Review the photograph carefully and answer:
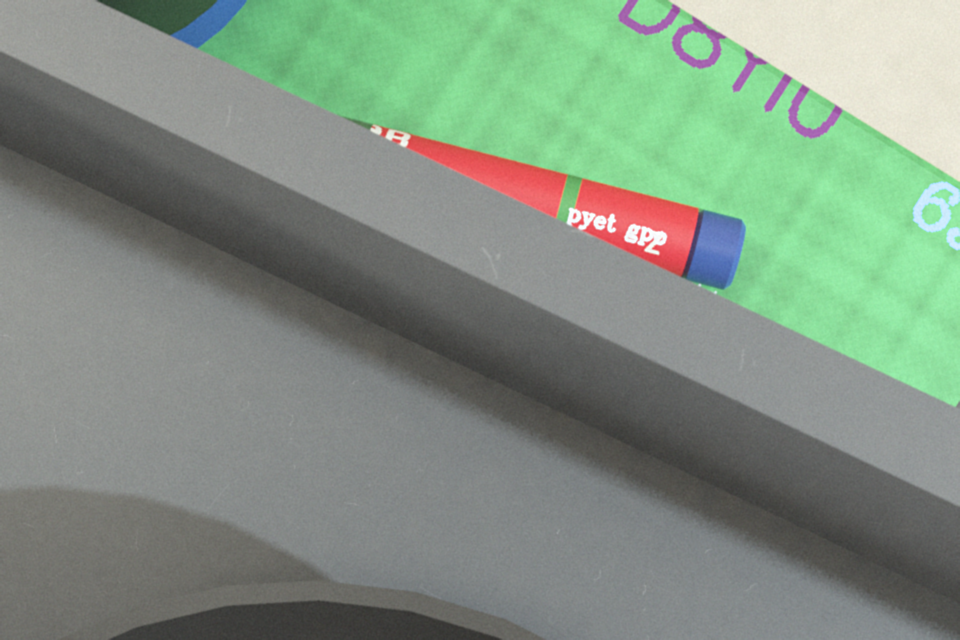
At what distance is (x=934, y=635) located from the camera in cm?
35.7

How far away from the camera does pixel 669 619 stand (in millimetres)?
357

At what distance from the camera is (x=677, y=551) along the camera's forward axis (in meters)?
0.358

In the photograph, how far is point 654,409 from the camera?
0.292 meters

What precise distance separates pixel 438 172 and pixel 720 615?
0.139 meters

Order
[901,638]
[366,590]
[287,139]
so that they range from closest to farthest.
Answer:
[287,139] → [366,590] → [901,638]

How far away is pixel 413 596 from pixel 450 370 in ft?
0.216

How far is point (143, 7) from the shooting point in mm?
338

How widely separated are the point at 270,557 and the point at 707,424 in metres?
0.108

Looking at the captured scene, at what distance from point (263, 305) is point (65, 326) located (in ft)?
0.119

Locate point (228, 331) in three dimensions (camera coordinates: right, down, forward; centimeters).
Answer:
(-4.6, 0.2, 36.3)

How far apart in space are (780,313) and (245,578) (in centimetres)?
10.9

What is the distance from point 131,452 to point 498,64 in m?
0.098

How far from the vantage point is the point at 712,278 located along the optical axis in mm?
358

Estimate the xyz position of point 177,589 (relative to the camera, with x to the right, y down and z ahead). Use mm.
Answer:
(-54, 48, 358)

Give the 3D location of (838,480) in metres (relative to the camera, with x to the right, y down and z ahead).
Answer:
(0.049, 0.022, 0.272)

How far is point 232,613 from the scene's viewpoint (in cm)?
30.9

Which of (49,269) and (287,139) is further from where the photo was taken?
(49,269)

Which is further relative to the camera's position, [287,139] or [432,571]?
[432,571]

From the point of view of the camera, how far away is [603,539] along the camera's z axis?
0.359 metres

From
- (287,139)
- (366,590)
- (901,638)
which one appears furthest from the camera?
(901,638)

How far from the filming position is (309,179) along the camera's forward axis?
24.8cm

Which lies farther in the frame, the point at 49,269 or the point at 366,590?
the point at 49,269
